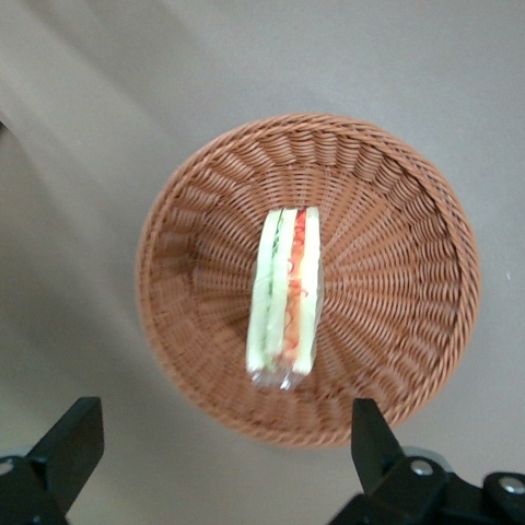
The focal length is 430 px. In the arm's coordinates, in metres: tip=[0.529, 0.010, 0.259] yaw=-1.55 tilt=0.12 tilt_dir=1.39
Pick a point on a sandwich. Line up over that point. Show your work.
Sandwich: pixel (284, 298)
Where the gripper would land: (268, 309)
Gap right in the picture ≈ 0.011 m
Gap up in the picture ≈ 0.007 m
Picture right, in the arm's axes = (cos(yaw), sin(yaw)) = (cos(-1.55), sin(-1.55)) = (0.021, -1.000)
Picture up, in the arm's axes = (-sin(yaw), cos(yaw)) = (1.000, 0.021)
Move = gap right × picture right + gap up × picture up = 0.011 × (0.021, -1.000) + 0.007 × (1.000, 0.021) = (0.007, -0.011) m
New position = tip + move = (0.529, 0.010) + (0.007, -0.011) = (0.536, -0.001) m
Distance to move = √(0.007² + (-0.011)²) = 0.013 m
Lined up before the move (within 0.02 m)? 0.013 < 0.02, so yes
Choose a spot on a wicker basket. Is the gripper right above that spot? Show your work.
Wicker basket: pixel (407, 284)
Where the gripper would land: (268, 309)
Gap right in the picture ≈ 0.120 m
Gap up in the picture ≈ 0.003 m
Picture right, in the arm's axes = (cos(yaw), sin(yaw)) = (cos(-1.55), sin(-1.55)) = (0.021, -1.000)
Picture up, in the arm's axes = (-sin(yaw), cos(yaw)) = (1.000, 0.021)
Move = gap right × picture right + gap up × picture up = 0.120 × (0.021, -1.000) + 0.003 × (1.000, 0.021) = (0.006, -0.120) m
New position = tip + move = (0.529, 0.010) + (0.006, -0.120) = (0.535, -0.110) m
Distance to move = √(0.006² + (-0.120)²) = 0.120 m
Lined up (within 0.02 m)? 0.120 ≥ 0.02, so no
